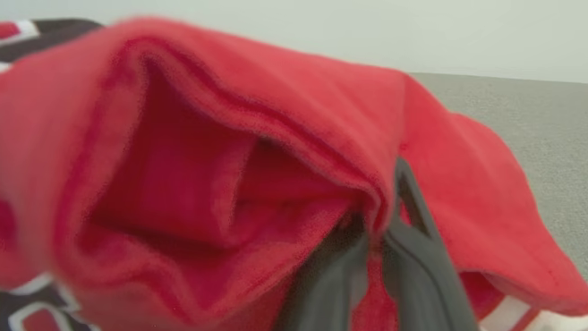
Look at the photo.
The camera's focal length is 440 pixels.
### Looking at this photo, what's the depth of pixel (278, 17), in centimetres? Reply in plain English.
The camera is separated from pixel (278, 17) by 62.0 centimetres.

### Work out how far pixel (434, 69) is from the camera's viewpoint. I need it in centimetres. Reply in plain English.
The depth of pixel (434, 69) is 64.5 centimetres.

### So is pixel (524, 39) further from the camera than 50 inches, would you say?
No.

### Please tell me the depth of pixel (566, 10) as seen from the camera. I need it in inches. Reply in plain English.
The z-distance from the camera to pixel (566, 10) is 22.6 inches.

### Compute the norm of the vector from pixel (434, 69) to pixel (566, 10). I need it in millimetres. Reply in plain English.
The distance from pixel (434, 69) to pixel (566, 10) is 202 millimetres.

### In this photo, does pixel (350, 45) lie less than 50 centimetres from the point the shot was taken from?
No.

